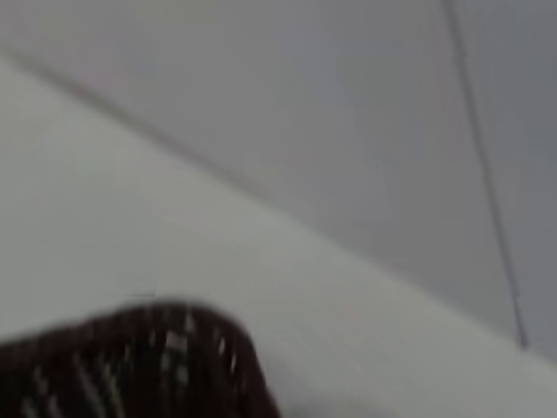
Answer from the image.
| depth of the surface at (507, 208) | 41 cm |
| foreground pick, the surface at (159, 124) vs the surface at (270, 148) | The surface at (270, 148) |
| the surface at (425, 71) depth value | 39 cm |
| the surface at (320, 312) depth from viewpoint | 52 cm |
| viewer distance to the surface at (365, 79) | 42 cm |
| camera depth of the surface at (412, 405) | 46 cm |
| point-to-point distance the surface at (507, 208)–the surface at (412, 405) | 10 cm |
